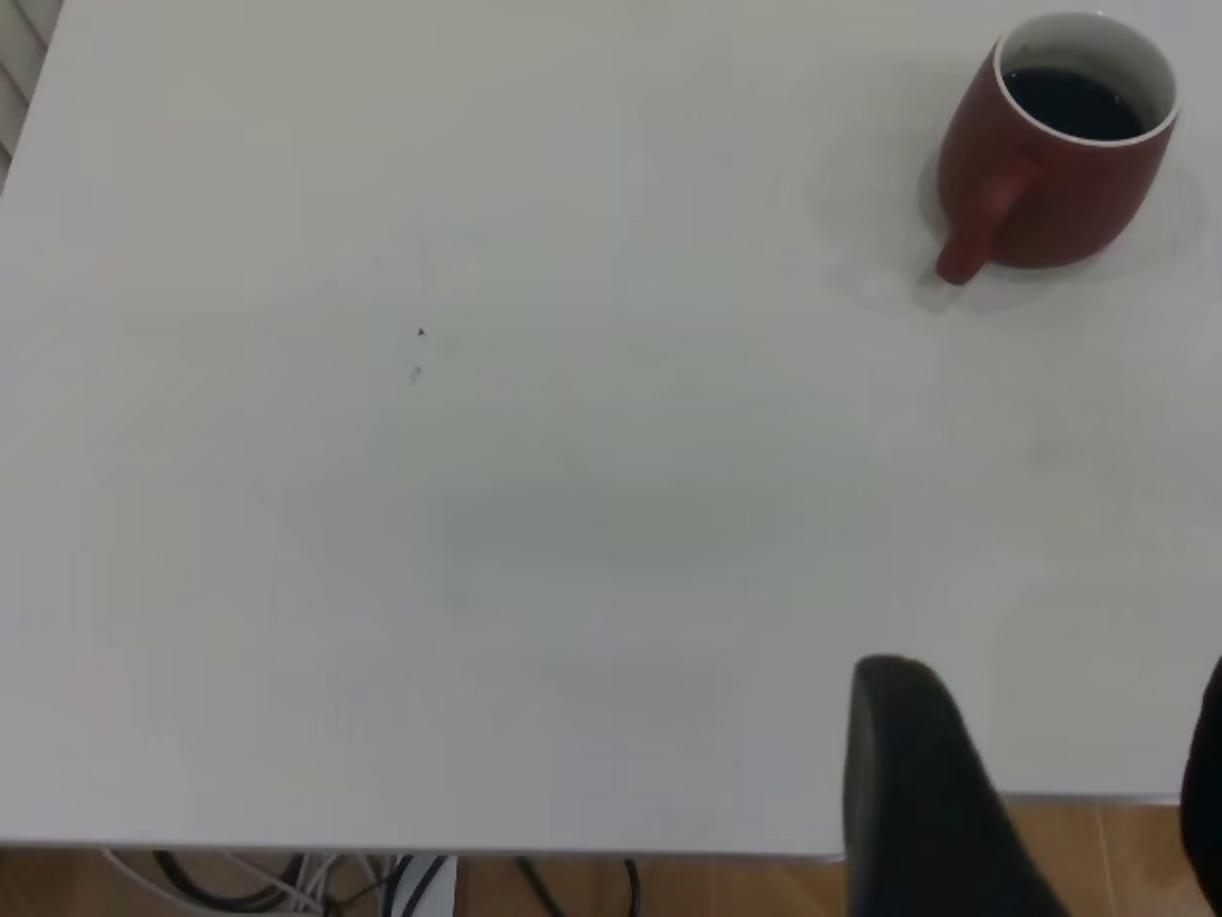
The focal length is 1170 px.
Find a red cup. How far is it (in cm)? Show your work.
Position in the image: (1051, 172)
Edge pixels: (956, 113), (1141, 205)
Span in the image = sqrt((1141 - 956)^2 + (205 - 113)^2) = 207 px
Actual span: about 9.1 cm
Distance from the camera = focal length * actual span / span in the image = 1170 * 9.1 / 207 = 51.4 cm
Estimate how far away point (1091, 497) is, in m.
0.517
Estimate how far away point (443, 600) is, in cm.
49.9
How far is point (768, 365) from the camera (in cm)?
54.6
